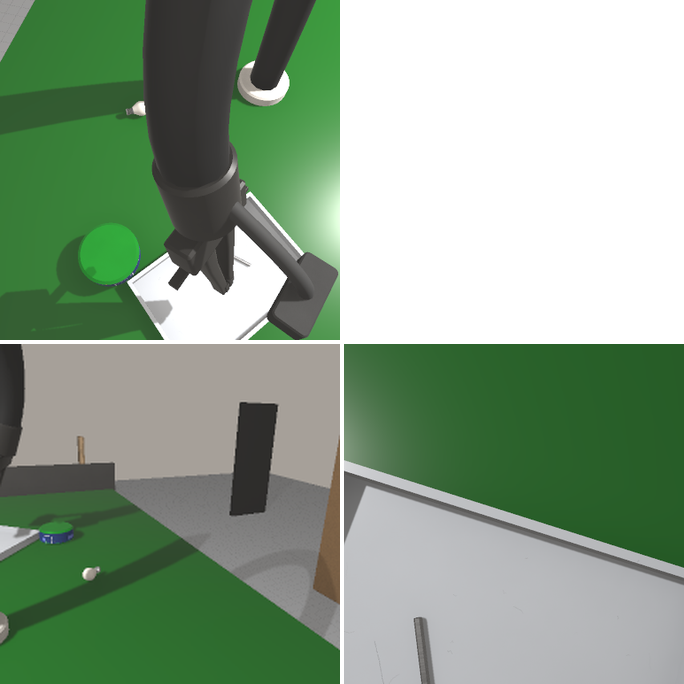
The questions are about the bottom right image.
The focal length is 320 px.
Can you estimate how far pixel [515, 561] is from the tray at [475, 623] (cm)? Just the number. 4.1
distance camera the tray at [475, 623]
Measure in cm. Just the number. 17.8
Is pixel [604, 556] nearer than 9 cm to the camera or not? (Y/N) N
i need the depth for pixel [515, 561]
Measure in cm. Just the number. 18.4
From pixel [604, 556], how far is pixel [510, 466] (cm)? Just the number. 7.8
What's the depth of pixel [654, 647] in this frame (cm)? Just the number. 17.8
